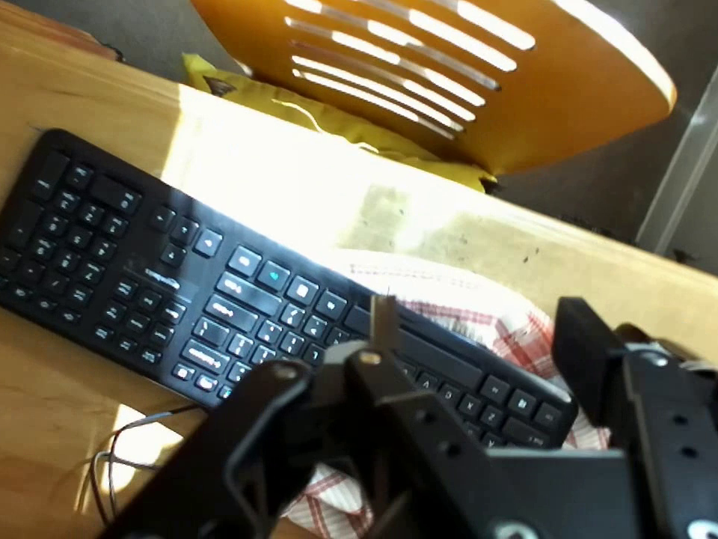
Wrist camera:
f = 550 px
The z-distance from the camera to the spot at [4, 414] is 18.4 inches.
The scene depth at the spot at [259, 297] is 16.4 inches.
Relative to the camera, the spot at [422, 457] sits at a depth of 3.4 inches.
